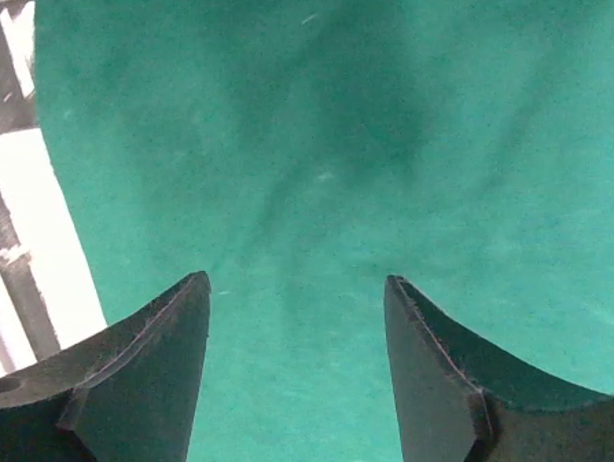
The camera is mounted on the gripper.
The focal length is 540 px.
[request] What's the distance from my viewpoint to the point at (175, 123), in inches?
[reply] Approx. 7.2 inches
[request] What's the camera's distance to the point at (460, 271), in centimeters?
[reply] Approx. 18.6 centimeters
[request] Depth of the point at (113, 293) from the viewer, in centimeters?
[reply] Approx. 21.0 centimeters
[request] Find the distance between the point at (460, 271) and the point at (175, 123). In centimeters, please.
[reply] Approx. 11.0 centimeters
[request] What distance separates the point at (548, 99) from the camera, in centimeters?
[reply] Approx. 16.1 centimeters
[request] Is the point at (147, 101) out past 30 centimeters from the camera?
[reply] No
